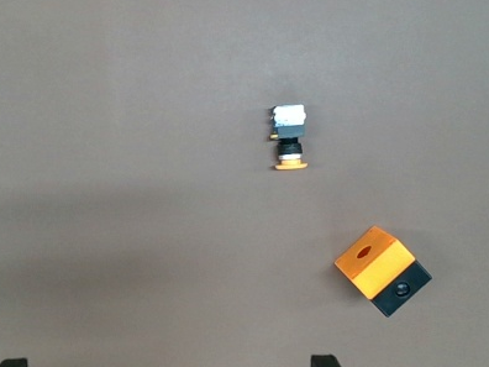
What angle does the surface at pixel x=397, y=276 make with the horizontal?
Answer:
3°.
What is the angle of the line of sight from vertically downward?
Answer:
9°.
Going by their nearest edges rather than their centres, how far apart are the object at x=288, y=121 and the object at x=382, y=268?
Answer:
0.12 metres.
